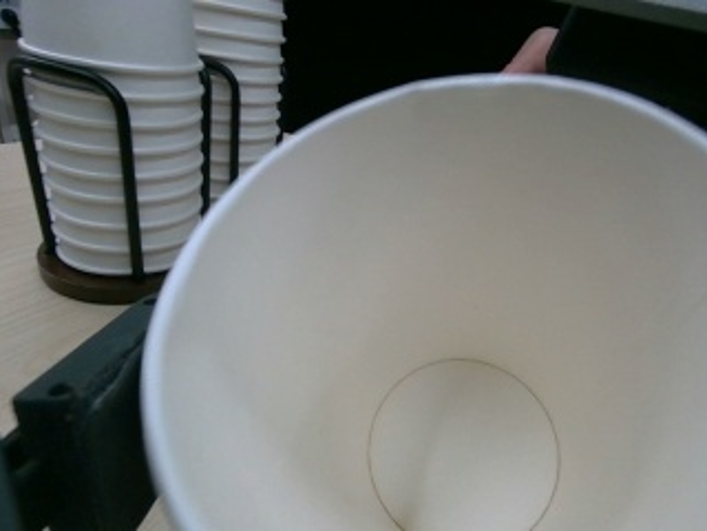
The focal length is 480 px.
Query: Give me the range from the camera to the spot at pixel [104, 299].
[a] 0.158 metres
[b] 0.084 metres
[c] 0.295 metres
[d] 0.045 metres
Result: c
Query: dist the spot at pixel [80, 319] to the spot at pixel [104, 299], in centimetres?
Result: 1.8 centimetres.
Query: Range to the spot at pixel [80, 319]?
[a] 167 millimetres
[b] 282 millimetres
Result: b
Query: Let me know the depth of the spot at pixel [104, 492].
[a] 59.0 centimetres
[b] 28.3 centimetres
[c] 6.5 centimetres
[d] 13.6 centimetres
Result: c
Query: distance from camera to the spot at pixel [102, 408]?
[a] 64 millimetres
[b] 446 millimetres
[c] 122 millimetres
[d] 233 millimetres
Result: a
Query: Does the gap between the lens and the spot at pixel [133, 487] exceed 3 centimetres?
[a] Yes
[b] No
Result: a
